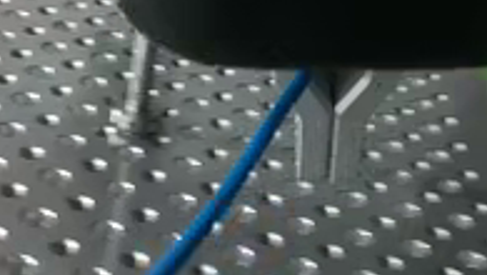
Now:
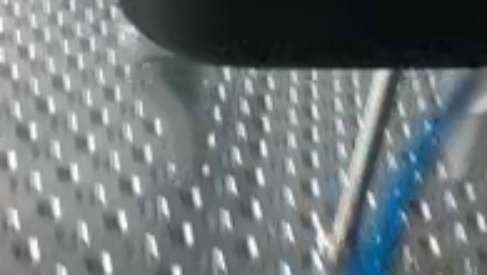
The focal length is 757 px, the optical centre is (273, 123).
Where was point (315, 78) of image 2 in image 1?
out of view
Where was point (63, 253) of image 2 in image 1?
out of view
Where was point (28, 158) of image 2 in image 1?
out of view
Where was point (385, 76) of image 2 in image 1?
out of view
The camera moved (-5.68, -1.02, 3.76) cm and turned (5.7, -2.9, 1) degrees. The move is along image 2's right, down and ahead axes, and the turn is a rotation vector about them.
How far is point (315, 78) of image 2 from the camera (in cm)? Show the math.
Same point in image 1: out of view, so can't triangulate
Estimated depth ≈ 35.1 cm
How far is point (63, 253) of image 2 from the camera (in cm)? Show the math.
Same point in image 1: out of view, so can't triangulate
Estimated depth ≈ 21.1 cm
